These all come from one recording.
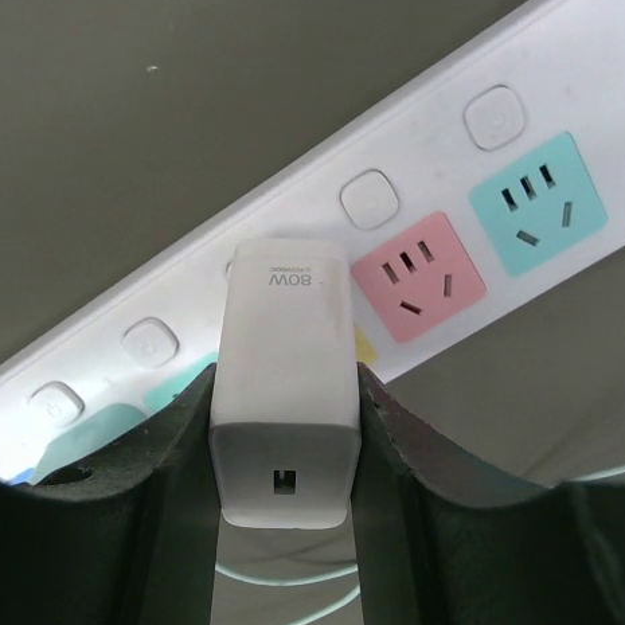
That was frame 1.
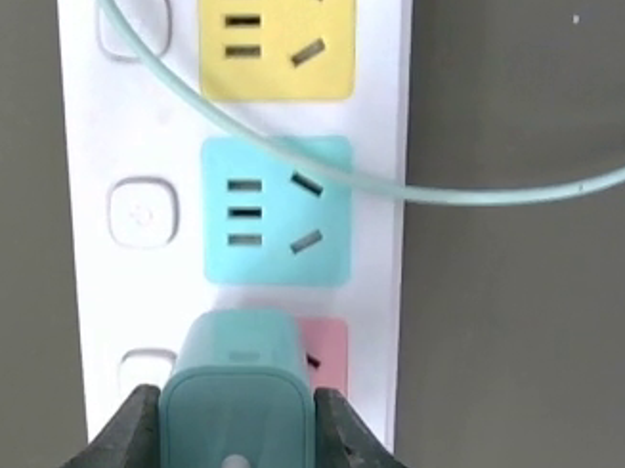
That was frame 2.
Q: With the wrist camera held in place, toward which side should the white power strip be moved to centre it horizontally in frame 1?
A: left
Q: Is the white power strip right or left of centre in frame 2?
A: left
